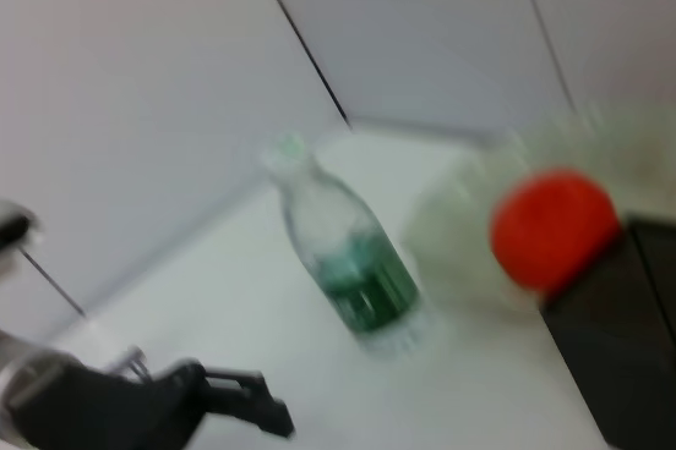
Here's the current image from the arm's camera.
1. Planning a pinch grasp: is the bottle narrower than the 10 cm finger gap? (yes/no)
yes
